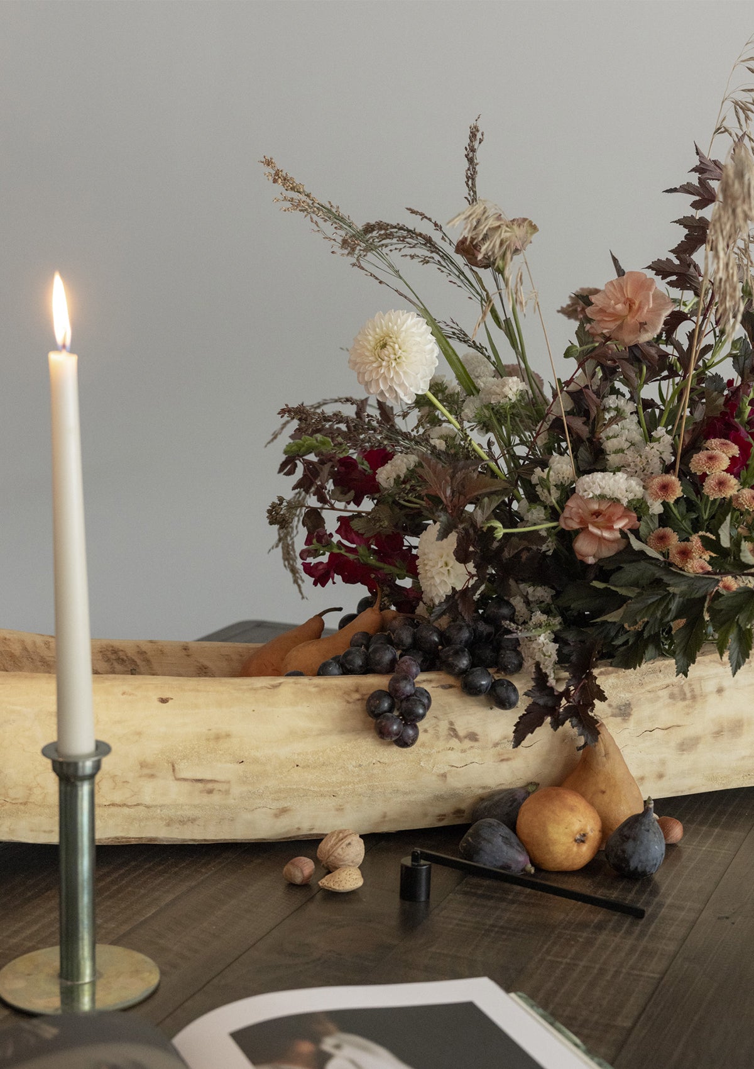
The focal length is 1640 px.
Range to the dark purple grape cluster in centimetres? Roughly is fine. Answer in a sentence. It's 123cm away.
Range to the white taper candle in centimetres? Roughly is fine. Answer in a sentence. It's 87cm away.
Range to the green flower stem at pixel 468,435 in centimetres? Roughly is fine. Answer in a sentence. It's 125cm away.
Range to the dark purple fig at pixel 636,844 in centimetres? Roughly is fine. Answer in a sentence. It's 110cm away.
Range to pixel 421,798 in centimetres? Roughly is fine. Answer in a sentence. It's 118cm away.
Range to pixel 595,368 in centimetres? Roughly is fine. Answer in a sentence. It's 123cm away.
